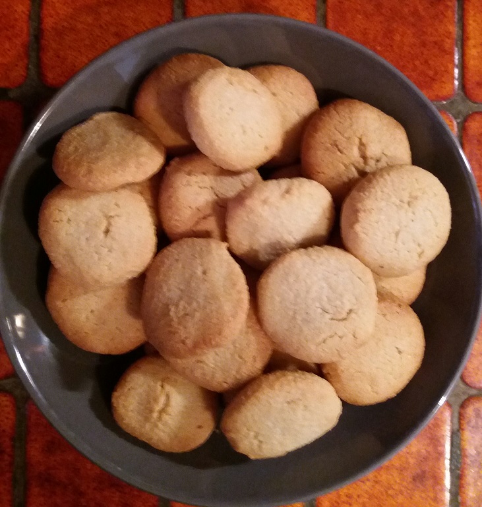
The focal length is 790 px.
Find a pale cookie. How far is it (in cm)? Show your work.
Position in the image: (317, 304)
Edge pixels: (258, 296), (375, 310)
Apparent size = √((375 − 258)² + (310 − 296)²) = 118 px
Actual size ≈ 5.2 cm
Depth = focal length × actual size ÷ apparent size = 790 × 5.2 ÷ 118 = 34.8 cm
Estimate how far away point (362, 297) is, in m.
0.349
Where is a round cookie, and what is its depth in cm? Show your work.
Position in the image: (194, 297)
Edge pixels: (173, 357), (213, 239)
Apparent size = √((213 − 173)² + (357 − 239)²) = 125 px
Actual size ≈ 5.5 cm
Depth = focal length × actual size ÷ apparent size = 790 × 5.5 ÷ 125 = 34.8 cm
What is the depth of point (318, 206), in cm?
35.2
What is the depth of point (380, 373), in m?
0.368
